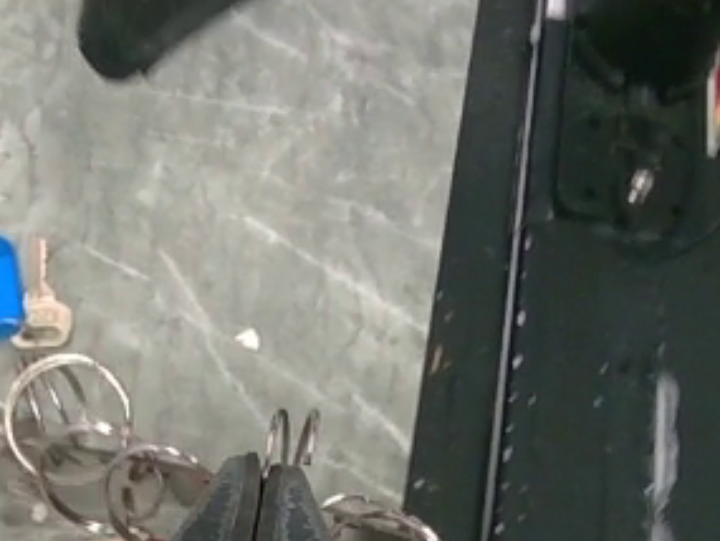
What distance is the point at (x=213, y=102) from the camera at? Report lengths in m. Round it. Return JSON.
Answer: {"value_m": 0.46}
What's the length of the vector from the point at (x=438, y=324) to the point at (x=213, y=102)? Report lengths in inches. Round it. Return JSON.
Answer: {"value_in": 6}
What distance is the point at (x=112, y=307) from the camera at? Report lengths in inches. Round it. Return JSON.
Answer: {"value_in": 16}
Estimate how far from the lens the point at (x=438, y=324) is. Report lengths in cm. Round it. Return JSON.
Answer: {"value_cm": 42}
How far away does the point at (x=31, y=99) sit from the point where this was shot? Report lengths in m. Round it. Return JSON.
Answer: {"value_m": 0.45}
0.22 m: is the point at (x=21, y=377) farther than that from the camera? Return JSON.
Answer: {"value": true}
